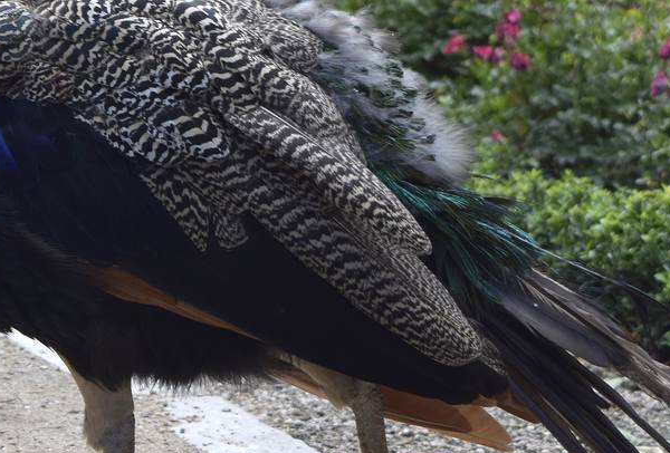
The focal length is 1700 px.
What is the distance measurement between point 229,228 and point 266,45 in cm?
44

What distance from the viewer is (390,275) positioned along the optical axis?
3023mm

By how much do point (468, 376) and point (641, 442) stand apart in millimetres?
1427

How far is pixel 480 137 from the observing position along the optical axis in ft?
19.6

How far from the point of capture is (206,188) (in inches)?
117

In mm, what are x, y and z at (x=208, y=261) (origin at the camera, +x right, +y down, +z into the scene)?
(-220, 61, 2960)

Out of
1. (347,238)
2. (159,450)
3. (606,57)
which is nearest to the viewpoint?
(347,238)

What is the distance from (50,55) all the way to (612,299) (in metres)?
2.34

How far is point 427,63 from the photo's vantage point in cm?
685

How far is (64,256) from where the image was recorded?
2.97 meters

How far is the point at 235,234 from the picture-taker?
9.72 ft

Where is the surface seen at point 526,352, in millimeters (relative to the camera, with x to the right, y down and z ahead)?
(356, 233, 3195)

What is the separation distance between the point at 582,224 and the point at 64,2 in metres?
2.24

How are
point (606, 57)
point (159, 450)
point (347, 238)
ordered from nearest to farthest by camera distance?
point (347, 238)
point (159, 450)
point (606, 57)

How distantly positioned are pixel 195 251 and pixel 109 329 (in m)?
0.25

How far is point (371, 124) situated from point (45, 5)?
667mm

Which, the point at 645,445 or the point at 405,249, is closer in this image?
the point at 405,249

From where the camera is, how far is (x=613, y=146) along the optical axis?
5.71m

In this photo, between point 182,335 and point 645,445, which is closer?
point 182,335

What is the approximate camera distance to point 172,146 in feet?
9.70

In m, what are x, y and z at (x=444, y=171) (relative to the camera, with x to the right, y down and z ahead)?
(0.21, -0.11, 3.31)

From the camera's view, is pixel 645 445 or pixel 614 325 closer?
pixel 614 325

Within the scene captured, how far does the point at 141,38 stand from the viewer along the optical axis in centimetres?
303
